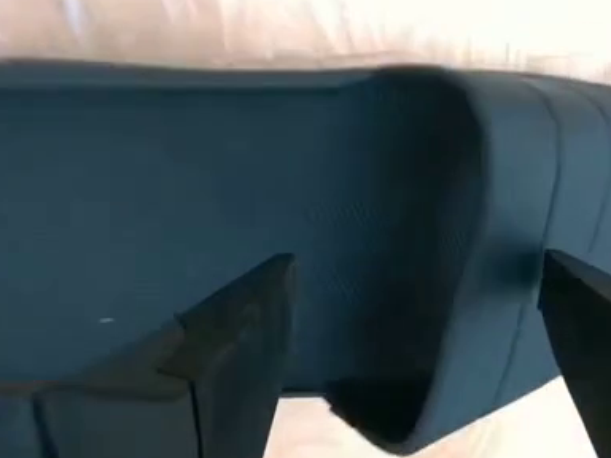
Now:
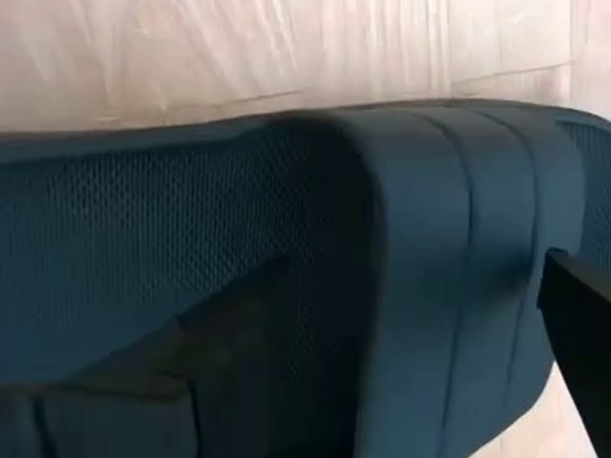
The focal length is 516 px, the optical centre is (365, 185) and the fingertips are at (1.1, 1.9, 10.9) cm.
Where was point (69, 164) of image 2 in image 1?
[198, 96]
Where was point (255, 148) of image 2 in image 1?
[359, 98]
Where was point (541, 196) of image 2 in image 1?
out of view
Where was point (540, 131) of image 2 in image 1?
out of view
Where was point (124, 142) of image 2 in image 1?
[246, 81]
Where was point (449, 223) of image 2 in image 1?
[537, 195]
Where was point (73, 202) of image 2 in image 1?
[198, 130]
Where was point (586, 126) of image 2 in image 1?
out of view
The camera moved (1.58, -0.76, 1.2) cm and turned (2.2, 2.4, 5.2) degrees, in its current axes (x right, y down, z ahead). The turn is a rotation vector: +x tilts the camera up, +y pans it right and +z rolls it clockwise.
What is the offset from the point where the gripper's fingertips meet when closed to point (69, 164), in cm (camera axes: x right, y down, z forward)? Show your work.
Match in image 1: (198, 96)
Lens distortion: small
Without the rotation = (198, 96) rotated by (-2.2, -2.4, -5.2) degrees = (168, 132)
Parallax in x = 168 - 69 = 99 px
Pixels from centre = 168 - 365 = -197 px
Depth = (focal length * move right - pixels from centre * move ahead) / parallax = (516 * 1.58 - (-197) * 1.2) / 99 = (815.28 - (-236.4)) / 99 = 1051.68 / 99 = 10.6 cm
Right of the camera = (x - centre x) * depth / focal length = (69 - 365) * 10.6 / 516 = -6.1 cm
Down from the camera = (y - centre y) * depth / focal length = (164 - 185) * 10.6 / 516 = -0.4 cm
Offset = (right, down, depth) - fingertips = (-6.1, -0.4, 10.6) - (1.1, 1.9, 10.9) = (-7.2, -2.3, -0.3) cm
Between the fingers? no
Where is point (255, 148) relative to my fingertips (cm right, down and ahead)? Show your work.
Match in image 1: (359, 98)
Lens distortion: small
Without the rotation = (359, 98) rotated by (-2.2, -2.4, -5.2) degrees = (331, 120)
Parallax in x = 331 - 255 = 76 px
Pixels from centre = 331 - 365 = -34 px
Depth = (focal length * move right - pixels from centre * move ahead) / parallax = (516 * 1.58 - (-34) * 1.2) / 76 = (815.28 - (-40.8)) / 76 = 856.08 / 76 = 11.3 cm
Right of the camera = (x - centre x) * depth / focal length = (255 - 365) * 11.3 / 516 = -2.4 cm
Down from the camera = (y - centre y) * depth / focal length = (148 - 185) * 11.3 / 516 = -0.8 cm
Offset = (right, down, depth) - fingertips = (-2.4, -0.8, 11.3) - (1.1, 1.9, 10.9) = (-3.5, -2.7, 0.4) cm
Between the fingers? no
